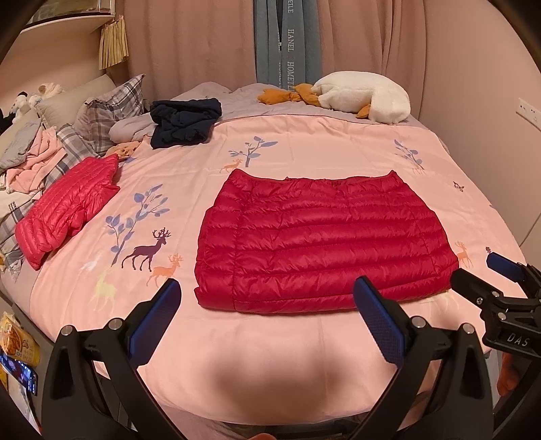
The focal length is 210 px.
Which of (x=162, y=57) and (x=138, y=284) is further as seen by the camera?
(x=162, y=57)

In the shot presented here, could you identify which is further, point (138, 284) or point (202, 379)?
point (138, 284)

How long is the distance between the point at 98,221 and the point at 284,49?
4.650 feet

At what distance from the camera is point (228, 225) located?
0.30 meters

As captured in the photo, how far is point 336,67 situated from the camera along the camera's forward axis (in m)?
1.09

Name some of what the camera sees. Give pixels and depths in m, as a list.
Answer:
- pink bedspread (287, 338): 0.231 m
- red puffer jacket (325, 244): 0.262 m

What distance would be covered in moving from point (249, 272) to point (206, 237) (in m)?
0.09

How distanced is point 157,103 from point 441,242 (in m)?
0.95

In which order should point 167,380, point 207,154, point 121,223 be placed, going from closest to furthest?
point 167,380
point 121,223
point 207,154

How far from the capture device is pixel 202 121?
683mm

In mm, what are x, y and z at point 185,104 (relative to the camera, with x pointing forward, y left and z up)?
(664, 317, 436)

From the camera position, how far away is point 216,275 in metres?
0.24

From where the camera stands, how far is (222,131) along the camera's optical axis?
2.405 ft

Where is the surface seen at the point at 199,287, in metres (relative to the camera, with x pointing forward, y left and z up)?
(0.243, 0.087, -0.088)

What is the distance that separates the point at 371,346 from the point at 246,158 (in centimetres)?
56.1

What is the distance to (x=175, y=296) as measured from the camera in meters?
0.10

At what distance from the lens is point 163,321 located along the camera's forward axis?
8.1 cm

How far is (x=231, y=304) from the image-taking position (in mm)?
242
